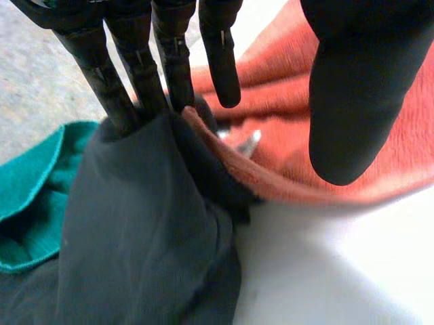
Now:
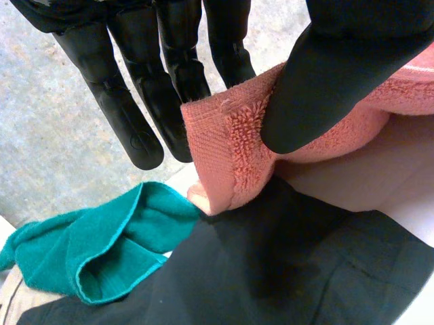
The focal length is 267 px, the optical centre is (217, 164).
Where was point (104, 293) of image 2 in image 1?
[34, 256]
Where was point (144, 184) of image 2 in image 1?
[66, 127]
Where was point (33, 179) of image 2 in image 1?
out of view
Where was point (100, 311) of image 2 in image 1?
[26, 275]
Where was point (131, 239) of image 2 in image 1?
[59, 191]
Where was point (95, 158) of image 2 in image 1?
[5, 116]
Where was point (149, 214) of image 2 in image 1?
[77, 161]
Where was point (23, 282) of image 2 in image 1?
out of view
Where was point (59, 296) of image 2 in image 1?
out of view
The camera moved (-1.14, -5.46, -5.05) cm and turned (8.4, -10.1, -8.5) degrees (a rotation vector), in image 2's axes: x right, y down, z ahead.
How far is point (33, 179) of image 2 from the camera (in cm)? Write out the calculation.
Same point in image 1: out of view, so can't triangulate
Depth by eye ≈ 62.6 cm
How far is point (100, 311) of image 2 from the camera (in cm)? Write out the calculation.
Same point in image 1: (26, 275)
Lens distortion: small
With the camera's turn undone = (26, 275) rotated by (-8.4, 10.1, 8.5) degrees = (65, 283)
Parallax in x = 65 − 100 = -35 px
Pixels from centre = 65 − 217 = -152 px
Depth = (focal length × move right − pixels from centre × move ahead) / parallax = (267 × (-1.14) − (-152) × (-5.05)) / (-35) = (-304.38 − 767.6) / (-35) = -1071.98 / (-35) = 30.6 cm
